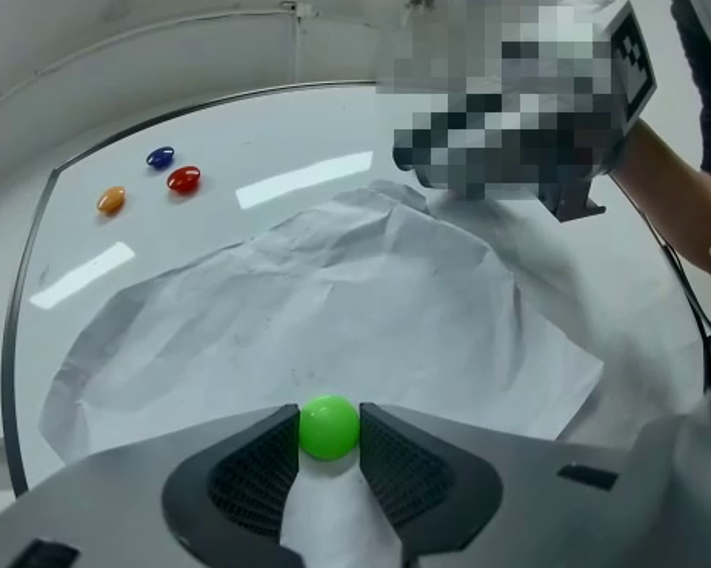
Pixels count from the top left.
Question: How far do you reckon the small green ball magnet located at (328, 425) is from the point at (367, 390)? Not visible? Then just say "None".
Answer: Around 2.6 cm, point to point.

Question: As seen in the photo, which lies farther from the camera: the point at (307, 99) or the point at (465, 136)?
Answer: The point at (307, 99), I'd say.

